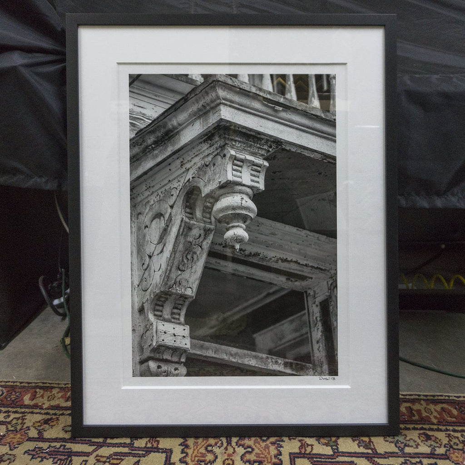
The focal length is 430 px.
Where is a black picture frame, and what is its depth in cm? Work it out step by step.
Pixel: (82, 264)
Edges: (223, 17), (232, 433)
Apparent size = √((232 − 223)² + (433 − 17)²) = 416 px
True size ≈ 75.1 cm
Distance = focal length × true size ÷ apparent size = 430 × 75.1 ÷ 416 = 77.6 cm
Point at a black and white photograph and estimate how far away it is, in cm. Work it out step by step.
Pixel: (233, 225)
Edges: (233, 76), (235, 375)
Apparent size = √((235 − 233)² + (375 − 76)²) = 299 px
True size ≈ 56.3 cm
Distance = focal length × true size ÷ apparent size = 430 × 56.3 ÷ 299 = 81.0 cm
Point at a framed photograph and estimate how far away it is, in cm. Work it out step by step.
Pixel: (232, 226)
Edges: (226, 17), (239, 434)
Apparent size = √((239 − 226)² + (434 − 17)²) = 417 px
True size ≈ 76.2 cm
Distance = focal length × true size ÷ apparent size = 430 × 76.2 ÷ 417 = 78.6 cm
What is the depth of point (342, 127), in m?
0.78
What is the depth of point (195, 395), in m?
0.78
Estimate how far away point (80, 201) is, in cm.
76.7
